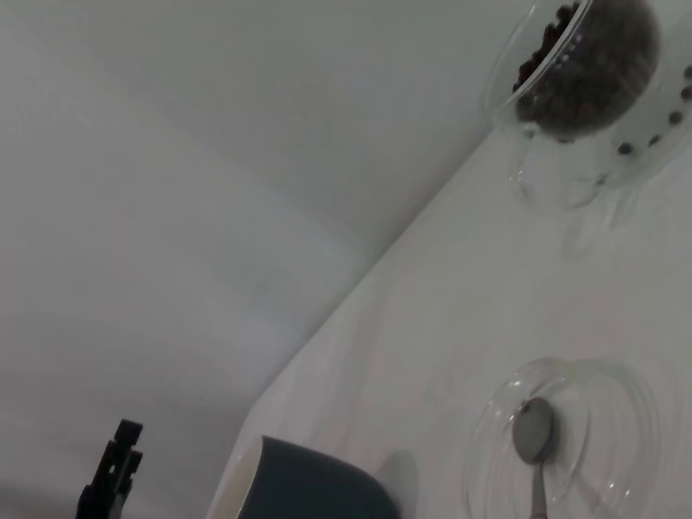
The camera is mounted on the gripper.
Question: How far is the point at <371, 334> from where the picture was taken? (in cm)
Answer: 61.1 centimeters

Question: What is the depth value of the point at <342, 229>? (in cm)
Answer: 72.9 centimeters

Question: Estimate the real-world distance between the point at <12, 233> and the point at <647, 264>. (in cm)
Answer: 79.8 centimeters

Question: The point at <81, 237> — depth? (in cm)
Answer: 82.6 centimeters

Question: Does the point at <642, 354> lie farther from the camera than the point at <265, 181>?
Answer: no

Question: What depth does the camera see the point at <647, 264> at? (in cm)
Answer: 28.1 centimeters

